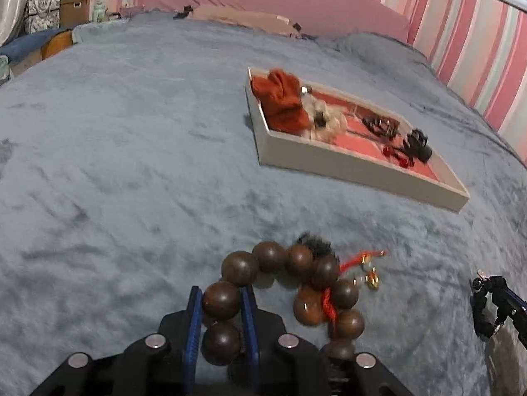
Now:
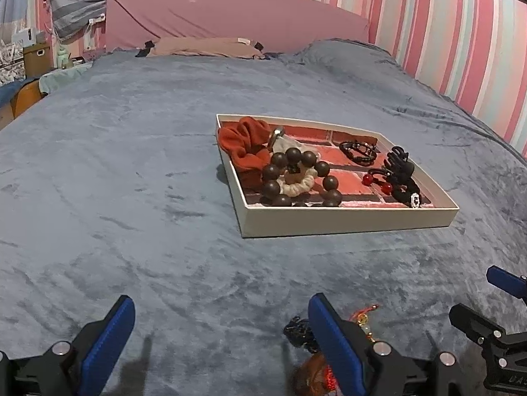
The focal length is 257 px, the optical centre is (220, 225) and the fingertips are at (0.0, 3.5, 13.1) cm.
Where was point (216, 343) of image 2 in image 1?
[220, 246]
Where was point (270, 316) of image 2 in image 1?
[277, 232]
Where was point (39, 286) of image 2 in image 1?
[53, 179]
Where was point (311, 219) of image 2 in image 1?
[328, 159]
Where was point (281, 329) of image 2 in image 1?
[286, 247]
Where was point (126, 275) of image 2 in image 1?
[142, 176]
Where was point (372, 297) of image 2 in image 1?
[378, 242]
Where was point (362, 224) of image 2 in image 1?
[375, 180]
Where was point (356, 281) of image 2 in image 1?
[363, 224]
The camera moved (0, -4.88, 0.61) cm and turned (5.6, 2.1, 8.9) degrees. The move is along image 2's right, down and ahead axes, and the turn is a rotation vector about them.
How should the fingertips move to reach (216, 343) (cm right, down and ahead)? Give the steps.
Same point in image 1: (220, 246)
Lens distortion: too large to triangulate
Depth ≈ 15.8 cm
Right of the camera ≈ -0.3 cm
Down from the camera ≈ 7.9 cm
Offset = (right, down, depth) − fingertips = (-0.3, 7.9, 15.8) − (0.0, 3.5, 13.1) = (-0.3, 4.4, 2.7) cm
Is that point where the fingertips would close? no
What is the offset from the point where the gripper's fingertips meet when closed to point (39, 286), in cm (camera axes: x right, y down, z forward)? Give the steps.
Same point in image 1: (53, 179)
Lens distortion: too large to triangulate
Depth ≈ 17.1 cm
Right of the camera ≈ -15.1 cm
Down from the camera ≈ 5.1 cm
Offset = (right, down, depth) − fingertips = (-15.1, 5.1, 17.1) − (0.0, 3.5, 13.1) = (-15.1, 1.6, 4.0) cm
Is that point where the fingertips would close? no
